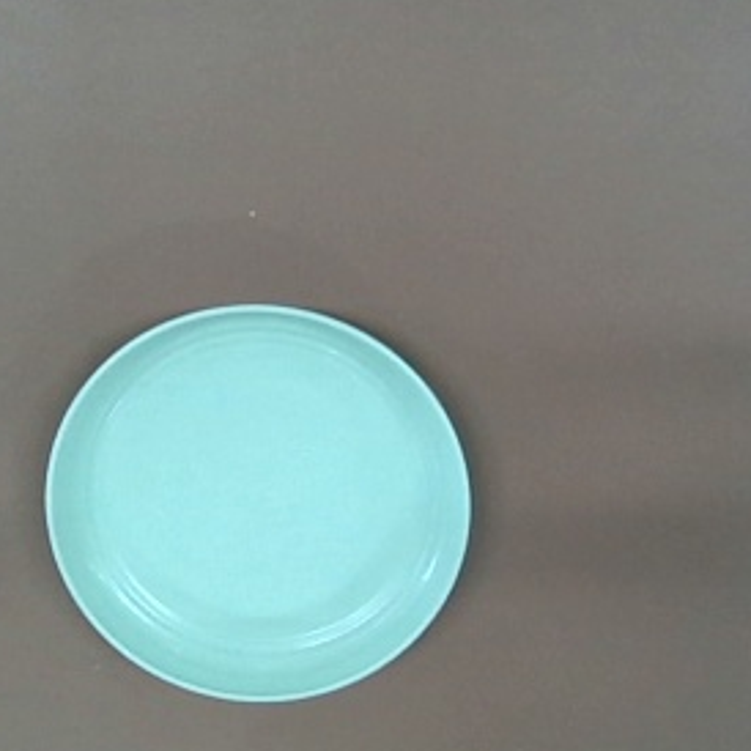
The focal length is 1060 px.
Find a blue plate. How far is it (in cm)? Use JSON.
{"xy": [259, 475], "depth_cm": 51.3}
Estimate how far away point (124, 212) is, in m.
0.481
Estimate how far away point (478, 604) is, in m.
0.536
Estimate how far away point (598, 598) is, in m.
0.536
